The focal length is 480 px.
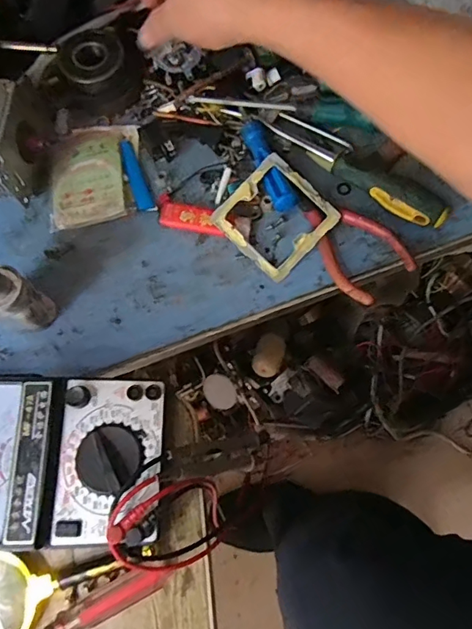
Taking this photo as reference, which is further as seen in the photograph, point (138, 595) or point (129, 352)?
point (129, 352)

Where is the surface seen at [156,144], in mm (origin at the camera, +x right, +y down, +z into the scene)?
(-72, -156, 437)

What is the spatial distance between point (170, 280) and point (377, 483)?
659mm

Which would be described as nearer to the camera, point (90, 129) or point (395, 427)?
point (90, 129)

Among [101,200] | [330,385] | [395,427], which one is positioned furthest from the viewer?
[395,427]

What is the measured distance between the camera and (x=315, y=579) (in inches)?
13.53

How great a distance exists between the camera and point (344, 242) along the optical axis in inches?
16.62

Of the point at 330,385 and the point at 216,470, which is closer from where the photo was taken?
the point at 216,470

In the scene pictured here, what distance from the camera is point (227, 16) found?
1.092 feet

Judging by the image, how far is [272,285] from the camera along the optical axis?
1.353ft

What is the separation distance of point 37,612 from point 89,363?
0.579ft

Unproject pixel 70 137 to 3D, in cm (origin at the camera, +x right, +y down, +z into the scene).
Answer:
(-15.7, -16.9, 46.2)

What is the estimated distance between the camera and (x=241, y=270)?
1.369 ft

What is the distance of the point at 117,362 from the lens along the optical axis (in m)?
0.41

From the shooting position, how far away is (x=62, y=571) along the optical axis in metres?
0.35

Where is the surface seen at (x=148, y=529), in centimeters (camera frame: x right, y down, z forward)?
(-5.6, 13.9, 31.8)

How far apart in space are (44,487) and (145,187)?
260 millimetres

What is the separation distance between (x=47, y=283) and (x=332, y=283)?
0.25m

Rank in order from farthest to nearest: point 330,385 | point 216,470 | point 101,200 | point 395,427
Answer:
point 395,427
point 330,385
point 101,200
point 216,470

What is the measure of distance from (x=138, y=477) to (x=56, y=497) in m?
0.06

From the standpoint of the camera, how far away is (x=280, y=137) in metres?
0.45

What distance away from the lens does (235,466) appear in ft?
1.29

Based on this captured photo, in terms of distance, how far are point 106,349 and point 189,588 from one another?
0.19 m
